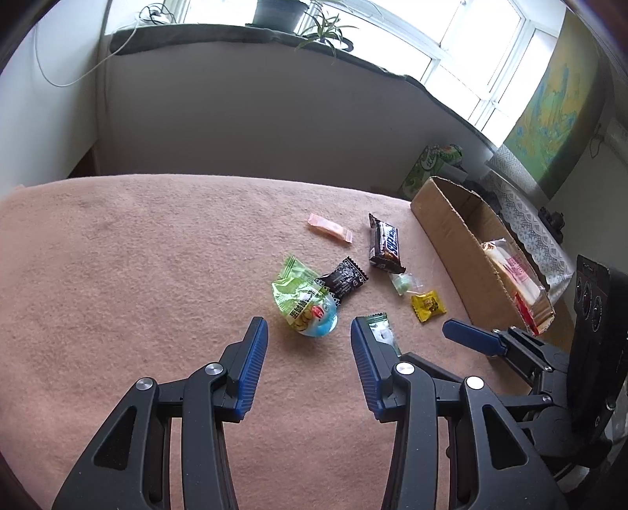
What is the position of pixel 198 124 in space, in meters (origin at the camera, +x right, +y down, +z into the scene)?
(-0.298, -0.366, 0.522)

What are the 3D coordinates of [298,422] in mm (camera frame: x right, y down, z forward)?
(-7, 99, 124)

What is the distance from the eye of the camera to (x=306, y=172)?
2.511 ft

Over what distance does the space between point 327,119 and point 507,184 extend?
38.61 inches

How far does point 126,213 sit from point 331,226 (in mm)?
204

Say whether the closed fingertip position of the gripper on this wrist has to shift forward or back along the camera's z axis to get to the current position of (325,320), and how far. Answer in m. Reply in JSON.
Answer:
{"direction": "forward", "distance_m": 0.029}

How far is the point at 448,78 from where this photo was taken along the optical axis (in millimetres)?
1157

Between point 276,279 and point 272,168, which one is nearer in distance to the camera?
point 276,279

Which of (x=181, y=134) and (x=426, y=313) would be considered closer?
(x=426, y=313)

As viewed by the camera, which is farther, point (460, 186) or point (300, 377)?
point (460, 186)

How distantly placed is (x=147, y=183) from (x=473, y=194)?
1.588 feet

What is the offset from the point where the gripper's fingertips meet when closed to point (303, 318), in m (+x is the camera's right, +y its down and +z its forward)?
(-0.003, 0.002, 0.024)

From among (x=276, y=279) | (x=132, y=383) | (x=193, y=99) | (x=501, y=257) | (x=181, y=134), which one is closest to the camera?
(x=132, y=383)

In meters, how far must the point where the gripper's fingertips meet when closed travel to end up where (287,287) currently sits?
0.045

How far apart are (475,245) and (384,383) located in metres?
0.230

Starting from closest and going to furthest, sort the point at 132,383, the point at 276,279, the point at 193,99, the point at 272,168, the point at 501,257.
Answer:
the point at 132,383 → the point at 276,279 → the point at 501,257 → the point at 193,99 → the point at 272,168

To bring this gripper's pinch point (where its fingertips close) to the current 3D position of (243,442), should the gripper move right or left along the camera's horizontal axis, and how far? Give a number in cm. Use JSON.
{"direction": "left", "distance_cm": 3.7}

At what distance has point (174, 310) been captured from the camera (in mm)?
143

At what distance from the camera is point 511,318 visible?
175 mm

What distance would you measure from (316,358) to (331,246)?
11.1 centimetres

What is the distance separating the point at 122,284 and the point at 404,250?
282 mm

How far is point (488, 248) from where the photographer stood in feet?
0.807

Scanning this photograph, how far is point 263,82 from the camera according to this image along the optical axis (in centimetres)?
48.5

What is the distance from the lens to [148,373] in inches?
4.38

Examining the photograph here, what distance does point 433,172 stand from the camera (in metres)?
0.769

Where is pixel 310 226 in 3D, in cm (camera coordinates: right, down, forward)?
(0.1, -3.5, 23.9)

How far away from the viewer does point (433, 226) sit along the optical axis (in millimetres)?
293
